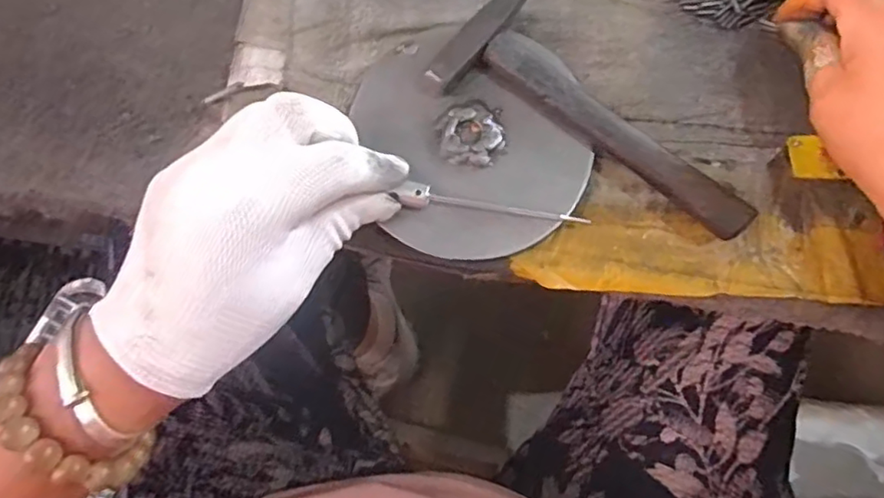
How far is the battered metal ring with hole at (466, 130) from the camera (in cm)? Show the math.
Endpoints: (435, 134), (505, 135)
Physical span ~ 3.7 cm
Span in the image = sqrt((505 - 435)**2 + (135 - 134)**2) = 70 px
Focal length ~ 600 px
Distance from the camera = focal length * physical span / span in the image = 600 * 3.7 / 70 = 31.7 cm
